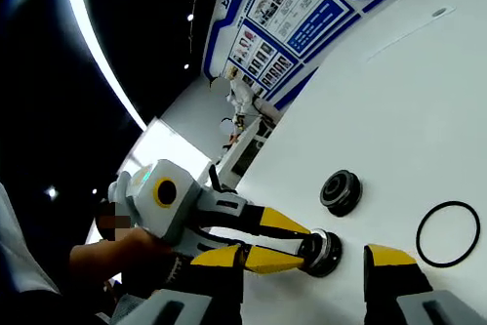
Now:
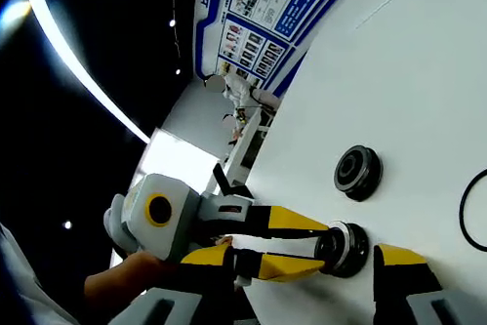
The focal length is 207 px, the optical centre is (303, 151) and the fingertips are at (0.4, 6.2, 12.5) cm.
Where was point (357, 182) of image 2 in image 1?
[339, 199]
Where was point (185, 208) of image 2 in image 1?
[187, 196]
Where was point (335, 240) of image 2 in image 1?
[314, 244]
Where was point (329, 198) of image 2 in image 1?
[313, 210]
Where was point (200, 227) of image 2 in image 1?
[196, 216]
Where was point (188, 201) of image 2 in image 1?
[191, 190]
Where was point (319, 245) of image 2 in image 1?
[301, 246]
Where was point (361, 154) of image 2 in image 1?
[345, 177]
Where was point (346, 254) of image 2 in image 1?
[321, 257]
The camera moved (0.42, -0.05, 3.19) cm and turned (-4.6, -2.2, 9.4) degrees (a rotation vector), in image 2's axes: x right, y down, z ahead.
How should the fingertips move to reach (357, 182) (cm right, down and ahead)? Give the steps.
Match in image 1: (339, 199)
Lens distortion: small
With the camera's turn undone = (339, 199) rotated by (4.6, 2.2, -9.4) degrees = (353, 175)
Shift in y = 175 - 182 = -7 px, too small to triangulate
Depth: about 14.8 cm
Right of the camera: about 4.0 cm
Down from the camera: about 2.3 cm
From the fingertips = (right, down, depth) - fingertips = (4.0, 2.3, 14.8) - (0.4, 6.2, 12.5) = (3.6, -3.9, 2.3) cm
Between the fingers? no
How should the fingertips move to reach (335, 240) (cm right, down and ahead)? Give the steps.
Match in image 1: (314, 244)
Lens distortion: small
With the camera's turn undone = (314, 244) rotated by (4.6, 2.2, -9.4) degrees = (335, 222)
Shift in y = 222 - 240 = -18 px
Pixels from centre = 222 - 151 = 71 px
Depth = (focal length * move down - pixels from centre * move ahead) / shift = (207 * (-0.05) - 71 * 3.19) / (-18) = (-10.35 - 226.49) / (-18) = -236.84 / (-18) = 13.2 cm
Right of the camera: about 2.2 cm
Down from the camera: about 6.1 cm
From the fingertips = (right, down, depth) - fingertips = (2.2, 6.1, 13.2) - (0.4, 6.2, 12.5) = (1.8, -0.1, 0.7) cm
Between the fingers? maybe
